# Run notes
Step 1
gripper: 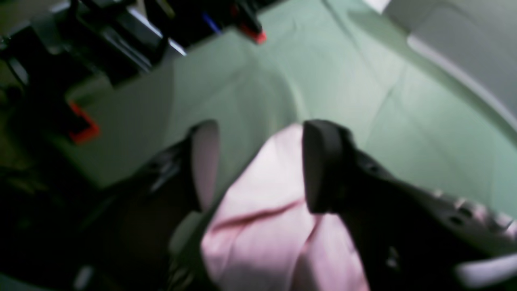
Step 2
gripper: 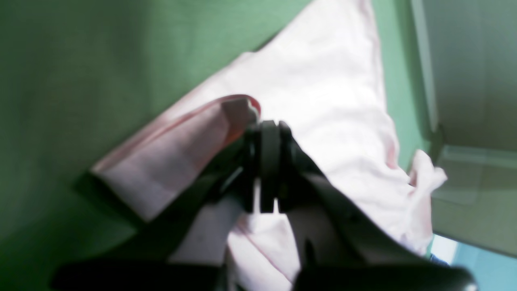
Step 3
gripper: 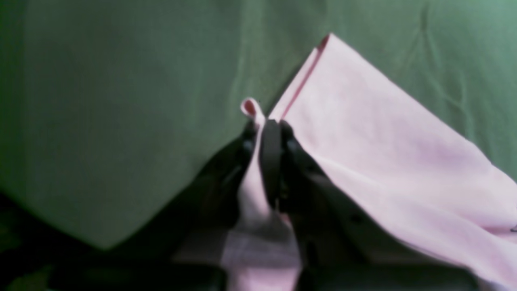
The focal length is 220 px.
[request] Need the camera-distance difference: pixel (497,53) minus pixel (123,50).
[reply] 4.5 centimeters
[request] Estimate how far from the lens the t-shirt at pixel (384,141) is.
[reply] 15.0 centimeters
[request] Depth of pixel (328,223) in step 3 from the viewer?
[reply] 6.7 centimeters
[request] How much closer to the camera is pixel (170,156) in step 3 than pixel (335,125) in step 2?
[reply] 15.5 centimeters
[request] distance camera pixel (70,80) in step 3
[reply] 13.4 centimeters
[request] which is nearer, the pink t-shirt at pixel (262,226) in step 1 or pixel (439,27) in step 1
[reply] The pink t-shirt at pixel (262,226) in step 1
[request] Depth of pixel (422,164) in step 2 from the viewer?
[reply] 50.4 centimeters
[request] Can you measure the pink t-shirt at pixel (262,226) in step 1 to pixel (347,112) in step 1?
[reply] 25.5 centimeters
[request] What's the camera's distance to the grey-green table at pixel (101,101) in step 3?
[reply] 13.5 centimeters
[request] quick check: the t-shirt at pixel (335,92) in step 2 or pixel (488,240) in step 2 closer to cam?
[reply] The t-shirt at pixel (335,92) in step 2
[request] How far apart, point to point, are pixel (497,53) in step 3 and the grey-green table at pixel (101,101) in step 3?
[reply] 31.0 centimeters
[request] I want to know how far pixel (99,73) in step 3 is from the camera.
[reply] 13.6 centimeters
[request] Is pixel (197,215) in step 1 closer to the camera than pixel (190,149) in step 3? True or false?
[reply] False
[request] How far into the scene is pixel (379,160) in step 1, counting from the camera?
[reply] 35.4 centimeters
